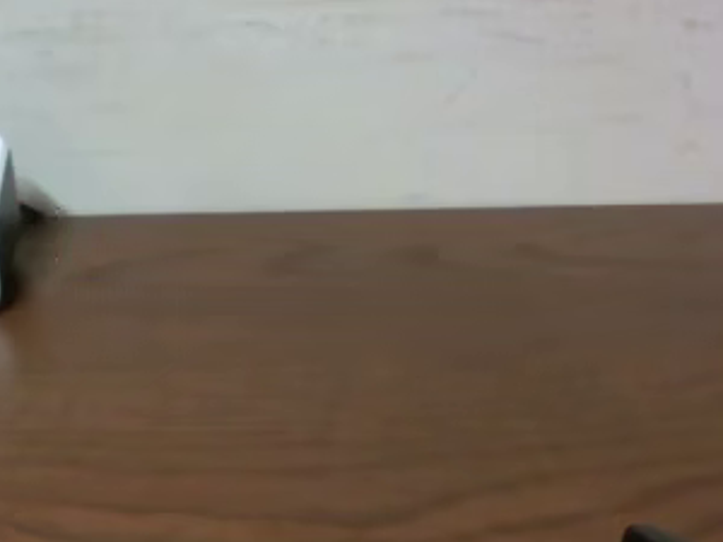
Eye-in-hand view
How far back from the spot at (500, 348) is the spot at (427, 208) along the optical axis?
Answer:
Estimated 17.5 centimeters.
